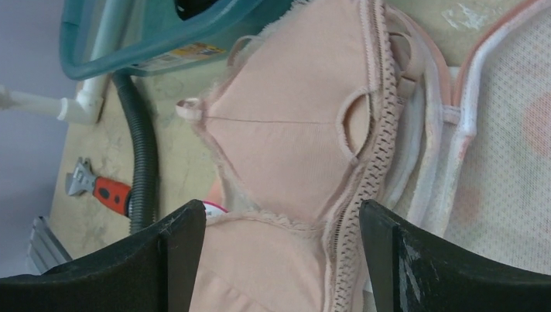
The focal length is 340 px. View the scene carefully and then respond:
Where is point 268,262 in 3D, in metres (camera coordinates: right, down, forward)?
(-0.004, 0.064, 0.201)

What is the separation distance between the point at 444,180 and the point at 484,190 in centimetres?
2.2

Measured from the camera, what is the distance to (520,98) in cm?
16.5

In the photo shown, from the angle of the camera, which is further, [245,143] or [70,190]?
[70,190]

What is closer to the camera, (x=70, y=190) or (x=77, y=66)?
(x=77, y=66)

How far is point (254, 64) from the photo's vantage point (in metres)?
0.227

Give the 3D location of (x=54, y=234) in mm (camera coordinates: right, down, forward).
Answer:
(-387, 138, 588)

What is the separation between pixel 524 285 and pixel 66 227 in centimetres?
64.3

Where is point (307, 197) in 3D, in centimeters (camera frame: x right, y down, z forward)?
(1.8, 2.3, 18.9)

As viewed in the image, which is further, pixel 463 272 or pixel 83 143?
pixel 83 143

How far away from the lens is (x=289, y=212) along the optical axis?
0.666ft

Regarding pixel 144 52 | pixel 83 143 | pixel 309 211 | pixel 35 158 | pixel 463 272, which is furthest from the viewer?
pixel 35 158

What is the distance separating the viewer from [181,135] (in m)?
0.362

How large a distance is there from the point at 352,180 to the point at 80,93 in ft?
1.520

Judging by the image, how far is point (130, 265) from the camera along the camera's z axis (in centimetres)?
7.9

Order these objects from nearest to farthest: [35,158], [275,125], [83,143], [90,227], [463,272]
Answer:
[463,272] → [275,125] → [90,227] → [83,143] → [35,158]

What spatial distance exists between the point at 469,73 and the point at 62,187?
63.9cm

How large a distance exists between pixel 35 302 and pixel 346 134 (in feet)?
0.505

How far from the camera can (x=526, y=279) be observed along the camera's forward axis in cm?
6.3

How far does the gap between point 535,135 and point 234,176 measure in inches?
7.23

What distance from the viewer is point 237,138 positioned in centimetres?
23.8

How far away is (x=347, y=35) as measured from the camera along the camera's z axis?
0.175 meters

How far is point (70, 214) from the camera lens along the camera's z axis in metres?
0.547
